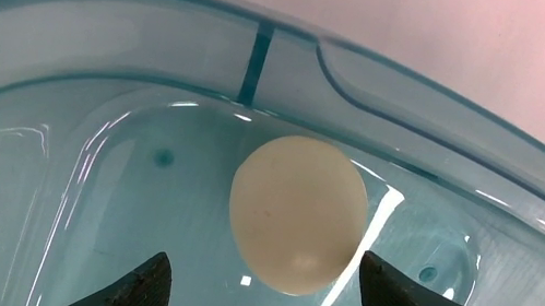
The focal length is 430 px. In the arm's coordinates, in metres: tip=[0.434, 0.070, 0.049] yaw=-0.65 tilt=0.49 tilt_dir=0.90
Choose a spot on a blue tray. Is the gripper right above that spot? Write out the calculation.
Blue tray: pixel (46, 75)
Where the gripper would land: (260, 255)
Gap right in the image: about -0.081 m
Gap up in the image: about 0.057 m
Image right, in the arm's axes = (cos(yaw), sin(yaw)) = (cos(-0.65), sin(-0.65)) = (0.796, -0.605)
Image up, in the arm's axes = (-sin(yaw), cos(yaw)) = (0.605, 0.796)
Move = gap right * image right + gap up * image up = -0.081 * (0.796, -0.605) + 0.057 * (0.605, 0.796) = (-0.030, 0.094) m
Goal = tip + move = (0.434, 0.070) + (-0.030, 0.094) = (0.404, 0.164) m
Distance to move = sqrt((-0.030)^2 + 0.094^2) = 0.099 m
Lined up (within 0.02 m)? 0.099 >= 0.02, so no
